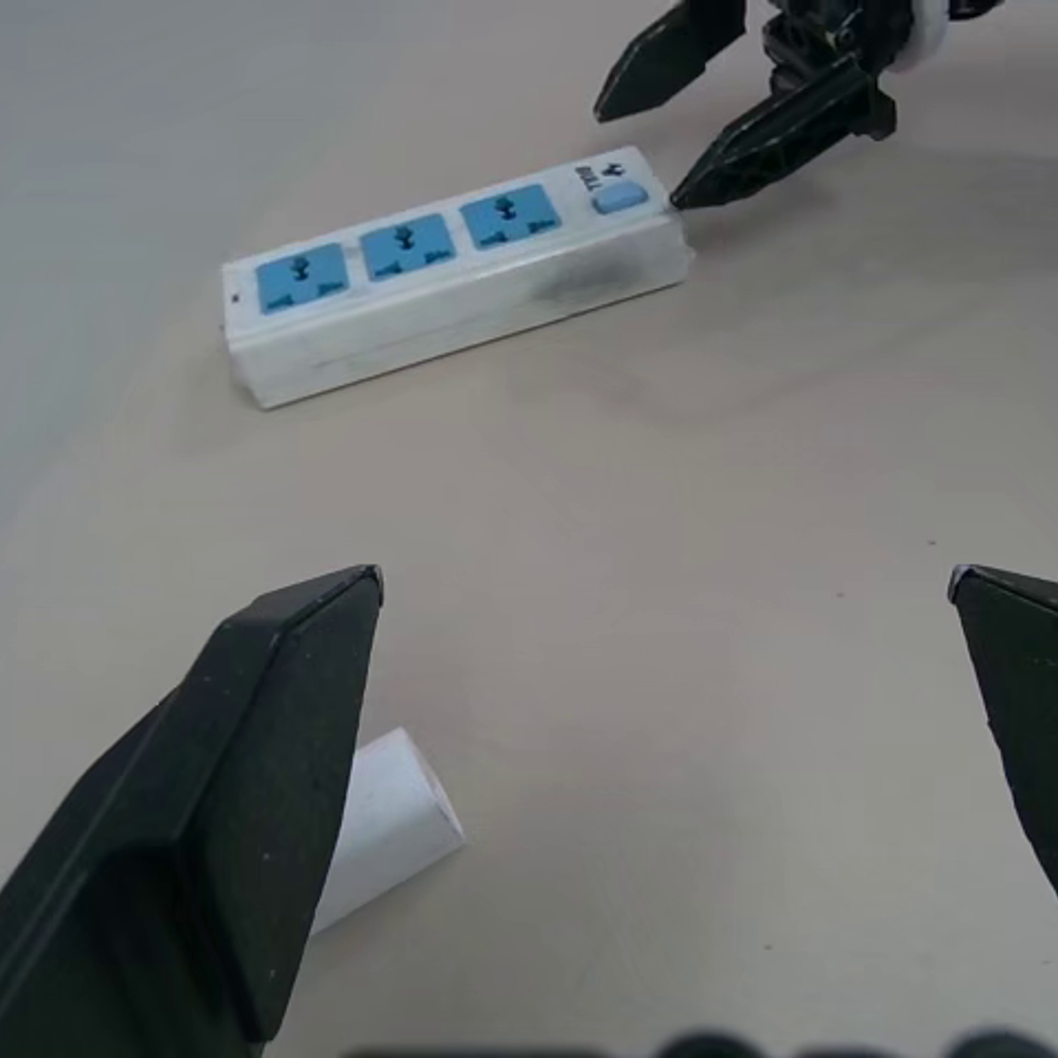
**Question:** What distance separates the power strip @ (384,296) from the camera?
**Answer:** Approx. 31.5 centimetres

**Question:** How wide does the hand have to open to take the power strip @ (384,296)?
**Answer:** Approx. 5.6 centimetres

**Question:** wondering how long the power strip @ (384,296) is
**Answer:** Approx. 16.9 centimetres

